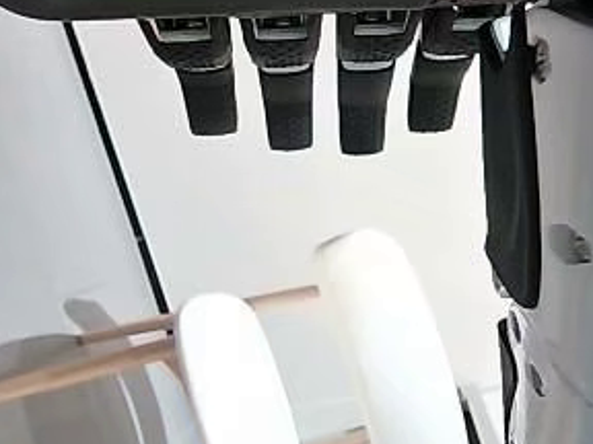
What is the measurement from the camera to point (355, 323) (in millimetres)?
946

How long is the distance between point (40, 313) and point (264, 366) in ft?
1.247

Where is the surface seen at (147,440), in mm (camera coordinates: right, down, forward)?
(-286, 422, 1314)

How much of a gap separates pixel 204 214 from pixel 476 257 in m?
0.597

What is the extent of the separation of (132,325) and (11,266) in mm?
242

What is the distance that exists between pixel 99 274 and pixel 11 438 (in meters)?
0.435

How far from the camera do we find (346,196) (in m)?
1.412

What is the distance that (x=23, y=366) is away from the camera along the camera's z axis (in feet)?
3.338

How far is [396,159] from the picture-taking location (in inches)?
54.37

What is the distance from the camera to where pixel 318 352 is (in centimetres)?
142.7

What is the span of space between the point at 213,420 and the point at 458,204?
77.0cm

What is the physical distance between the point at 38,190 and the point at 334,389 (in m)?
0.723

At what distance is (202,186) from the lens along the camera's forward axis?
1472 mm

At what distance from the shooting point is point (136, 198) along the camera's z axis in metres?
1.506

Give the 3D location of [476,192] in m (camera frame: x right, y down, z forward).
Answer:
(0.376, -0.062, 1.357)

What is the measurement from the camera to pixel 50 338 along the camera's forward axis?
110.5 cm

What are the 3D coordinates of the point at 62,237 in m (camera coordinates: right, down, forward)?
(-0.426, 0.027, 1.233)

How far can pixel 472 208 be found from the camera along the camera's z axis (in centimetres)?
136.3
